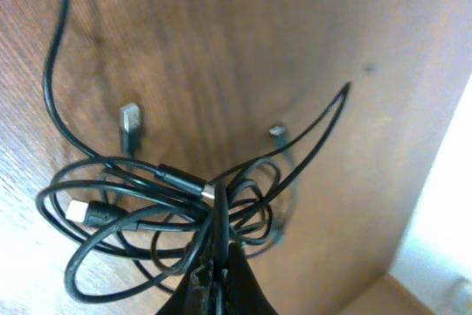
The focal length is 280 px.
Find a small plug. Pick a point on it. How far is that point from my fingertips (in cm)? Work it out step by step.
Where the fingertips would meet: pixel (226, 258), depth: about 9.5 cm
Small plug: pixel (94, 213), depth: about 18.3 cm
Ahead = object depth - fingertip depth = 18.3 - 9.5 = 8.8 cm
Right of the fingertips: about -8.6 cm
Down from the fingertips: about 0.2 cm
Distance = sqrt(ahead^2 + right^2 + down^2) = sqrt(8.8^2 + (-8.6)^2 + 0.2^2) = 12.3 cm
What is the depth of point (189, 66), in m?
0.179
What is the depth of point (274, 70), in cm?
21.6
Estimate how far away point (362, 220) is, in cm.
48.8
